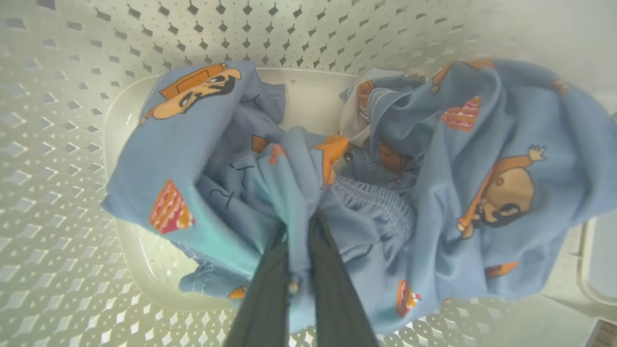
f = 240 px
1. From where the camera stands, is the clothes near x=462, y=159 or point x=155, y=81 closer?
the clothes near x=462, y=159
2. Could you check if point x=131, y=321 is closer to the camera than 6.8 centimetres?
no
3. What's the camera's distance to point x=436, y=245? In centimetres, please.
roughly 9.6 centimetres
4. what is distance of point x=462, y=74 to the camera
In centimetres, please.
roughly 11.8 centimetres
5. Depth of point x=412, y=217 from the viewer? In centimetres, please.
roughly 10.0 centimetres
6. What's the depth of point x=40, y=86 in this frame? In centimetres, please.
roughly 8.8 centimetres
